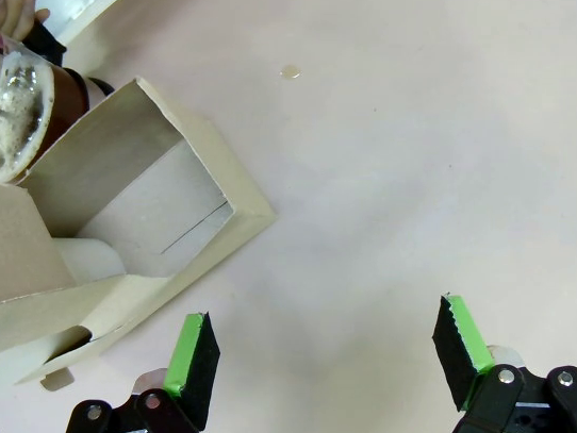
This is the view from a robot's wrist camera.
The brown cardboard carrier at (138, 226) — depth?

10.5 inches

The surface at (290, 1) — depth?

10.0 inches

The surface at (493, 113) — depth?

8.8 inches

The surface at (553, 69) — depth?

8.5 inches

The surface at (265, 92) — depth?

10.0 inches

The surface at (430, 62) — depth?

9.2 inches

